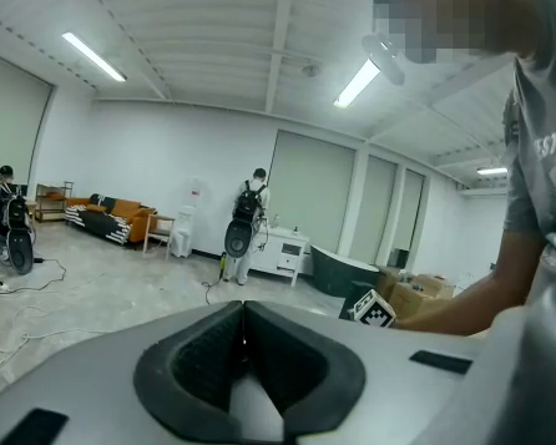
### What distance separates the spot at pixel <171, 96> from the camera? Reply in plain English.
Estimated at 2.61 meters.

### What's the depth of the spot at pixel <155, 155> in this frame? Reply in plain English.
Roughly 2.85 meters.

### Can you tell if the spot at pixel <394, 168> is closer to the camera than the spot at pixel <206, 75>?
No

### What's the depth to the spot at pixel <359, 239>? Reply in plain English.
I'd estimate 3.64 meters.

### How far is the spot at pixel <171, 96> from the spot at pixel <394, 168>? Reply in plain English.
4.64 meters or so.

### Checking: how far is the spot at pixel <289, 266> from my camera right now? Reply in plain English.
The depth is 2.97 meters.

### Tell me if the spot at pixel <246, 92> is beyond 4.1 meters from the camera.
No

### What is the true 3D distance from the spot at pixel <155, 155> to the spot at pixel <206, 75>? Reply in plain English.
Estimated: 1.70 meters.

